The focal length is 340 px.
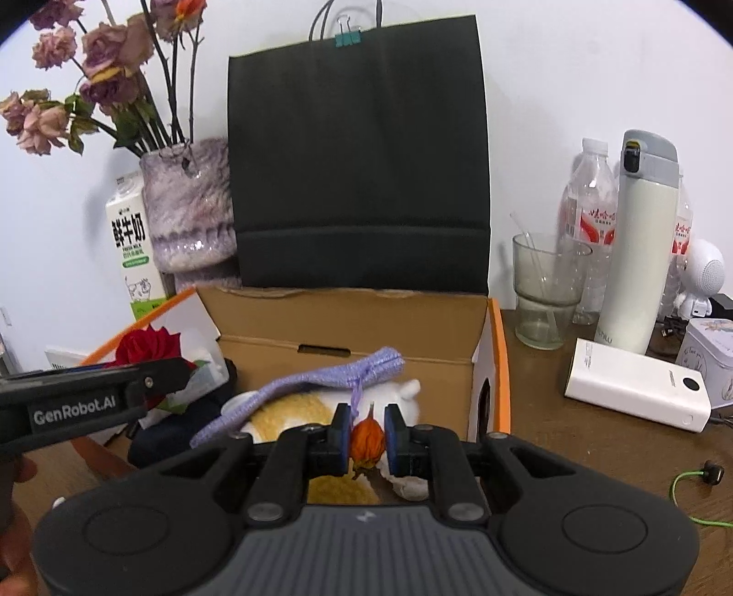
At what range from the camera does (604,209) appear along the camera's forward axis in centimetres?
29.5

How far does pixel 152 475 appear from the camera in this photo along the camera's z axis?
6.0 centimetres

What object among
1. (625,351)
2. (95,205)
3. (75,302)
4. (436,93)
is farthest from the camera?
(75,302)

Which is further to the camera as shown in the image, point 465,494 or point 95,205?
point 95,205

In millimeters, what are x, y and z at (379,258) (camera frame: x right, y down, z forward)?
(11, -68, 316)

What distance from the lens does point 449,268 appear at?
0.987 ft

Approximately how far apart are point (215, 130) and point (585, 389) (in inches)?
20.91

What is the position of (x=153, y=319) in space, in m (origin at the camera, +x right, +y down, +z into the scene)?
(-0.224, -0.012, 0.305)

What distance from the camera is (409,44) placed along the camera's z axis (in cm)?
21.8

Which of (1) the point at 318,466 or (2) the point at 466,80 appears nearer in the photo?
(1) the point at 318,466

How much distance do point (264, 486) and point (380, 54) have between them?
1.079 ft

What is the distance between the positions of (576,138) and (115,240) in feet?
2.039

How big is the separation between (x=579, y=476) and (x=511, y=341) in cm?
31.2

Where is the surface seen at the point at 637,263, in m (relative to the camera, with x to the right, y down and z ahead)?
(0.243, -0.061, 0.232)

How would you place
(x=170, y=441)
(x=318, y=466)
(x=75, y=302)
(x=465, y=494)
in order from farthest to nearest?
(x=75, y=302) → (x=170, y=441) → (x=318, y=466) → (x=465, y=494)

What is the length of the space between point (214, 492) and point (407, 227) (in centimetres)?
27.8

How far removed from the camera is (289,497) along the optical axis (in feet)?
0.200

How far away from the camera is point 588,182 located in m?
0.301

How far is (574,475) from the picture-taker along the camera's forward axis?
0.061 m

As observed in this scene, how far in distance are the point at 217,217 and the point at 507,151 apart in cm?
34.5

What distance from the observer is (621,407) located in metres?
0.224

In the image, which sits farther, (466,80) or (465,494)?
(466,80)

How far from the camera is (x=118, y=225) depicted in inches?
14.17
